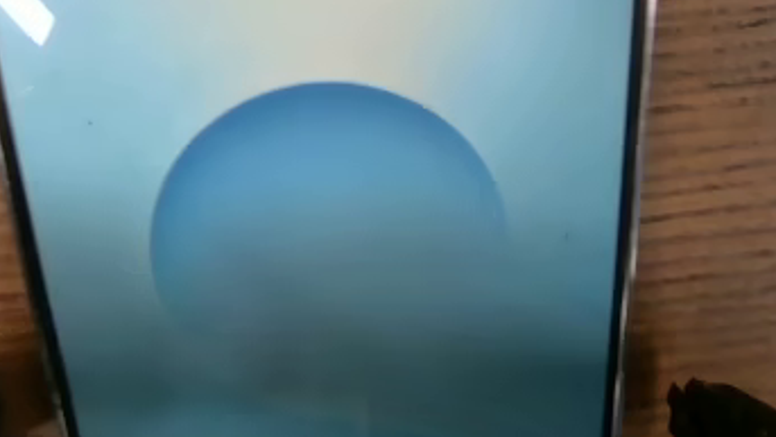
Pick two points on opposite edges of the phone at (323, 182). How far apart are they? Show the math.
Actual span ~ 7.2 cm
Edge pixels: (7, 182), (636, 182)
Span in pixels = 636 - 7 = 629 px
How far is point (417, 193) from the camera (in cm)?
8.4
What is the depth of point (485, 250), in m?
0.087
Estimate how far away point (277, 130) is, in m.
0.081
